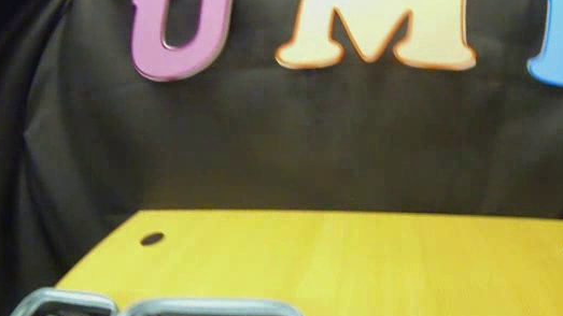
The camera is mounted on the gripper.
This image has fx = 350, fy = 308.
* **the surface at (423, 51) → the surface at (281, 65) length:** 25.4 centimetres.
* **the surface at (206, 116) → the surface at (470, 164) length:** 54.4 centimetres.
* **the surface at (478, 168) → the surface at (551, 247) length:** 23.3 centimetres.
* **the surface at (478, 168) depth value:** 59.8 centimetres.
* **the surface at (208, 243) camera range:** 65.0 centimetres.
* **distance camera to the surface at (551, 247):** 46.3 centimetres.
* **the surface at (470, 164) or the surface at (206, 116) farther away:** The surface at (206, 116).
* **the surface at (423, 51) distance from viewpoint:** 56.5 centimetres.
